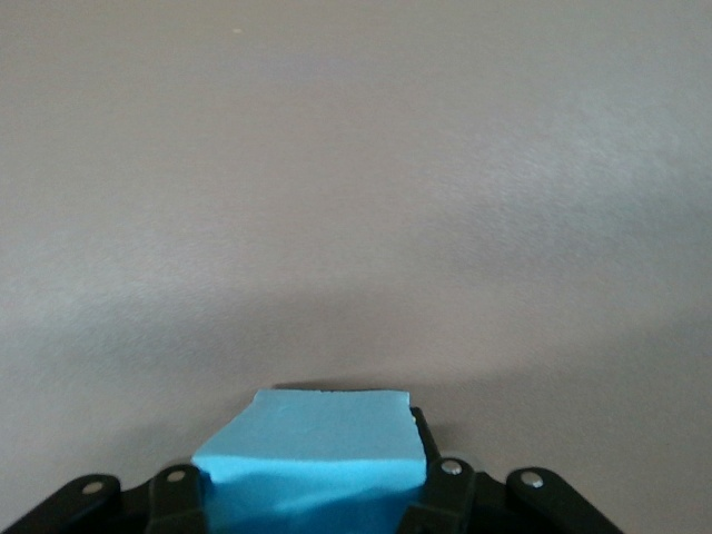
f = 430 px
[request] Estimate the true distance between the point at 496,493 and the cyan block seen at 312,454.
[reply] Close to 4.8 cm.
[request] Estimate the true distance between the point at 30,185 and the point at 669,339.
[reply] Close to 25.8 cm.
[request] Estimate the true distance between the point at 394,458 and the point at 572,316.
[reply] Close to 9.5 cm.
